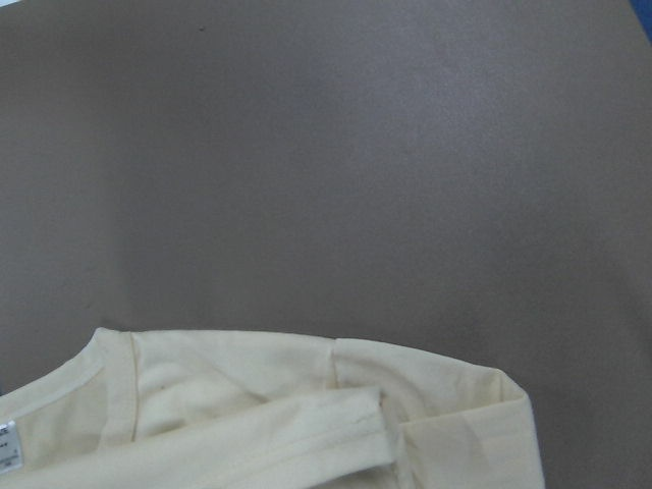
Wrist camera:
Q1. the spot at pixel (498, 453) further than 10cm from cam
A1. yes

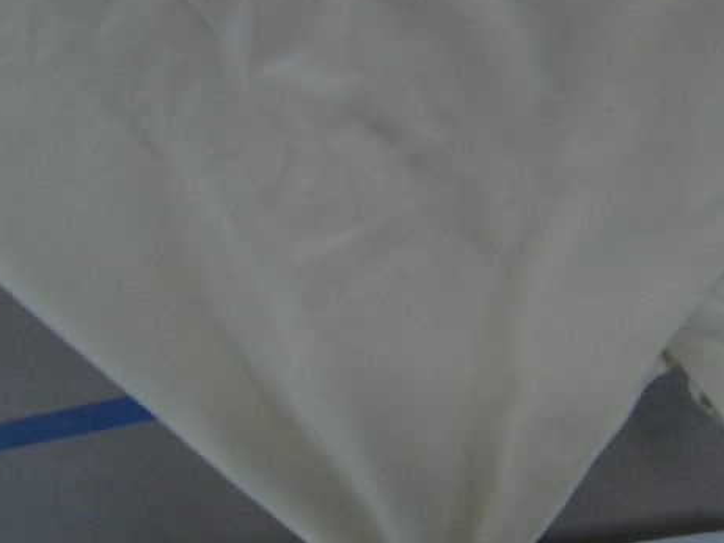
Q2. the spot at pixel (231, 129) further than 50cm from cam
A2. no

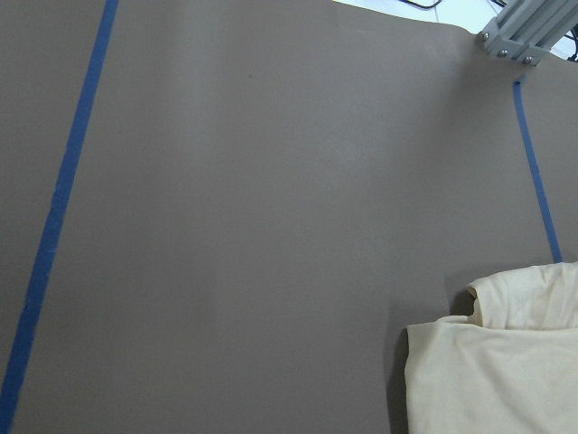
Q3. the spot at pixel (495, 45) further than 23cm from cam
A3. yes

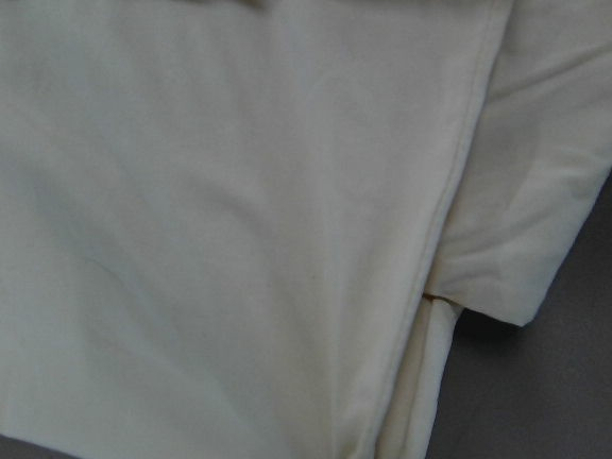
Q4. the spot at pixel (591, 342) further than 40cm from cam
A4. no

